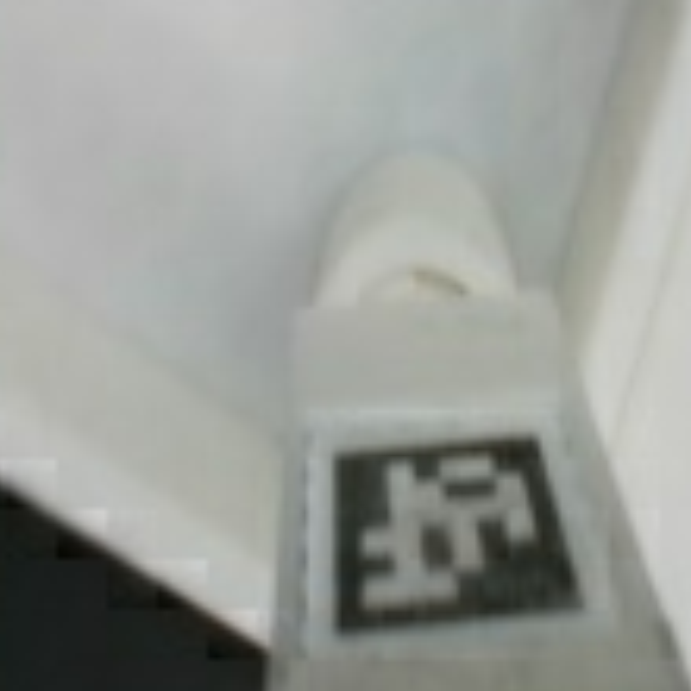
What distance is pixel column 442, row 223 from the camera at? Report lengths in centimeters. Tell me briefly. -> Depth: 13.3cm.
Does pixel column 518, row 9 sit beyond the 9cm mark from the camera? Answer yes or no. -> yes
How far into the scene is pixel column 380, row 97, counting from the camera? Report lengths in centimeters. Answer in a sentence. -> Its depth is about 15.5cm.
Depth of pixel column 631, row 254 from the viewer? Report lengths in centimeters. Tell me briefly. -> Maybe 13.0cm.
Need depth of pixel column 141, row 15 from the camera. Report lengths in centimeters. Answer in a sentence. -> The depth is 15.6cm.
how far apart pixel column 380, row 97 and pixel column 518, row 9
Report lengths in centimeters. Tell me briefly. -> Somewhere around 2.3cm.
Distance of pixel column 84, row 103 from the lens? Report lengths in centimeters. Answer in a sentence. -> I'd estimate 15.9cm.
Depth reading at pixel column 153, row 254? Report lengths in centimeters. Tell me briefly. -> Around 16.2cm.
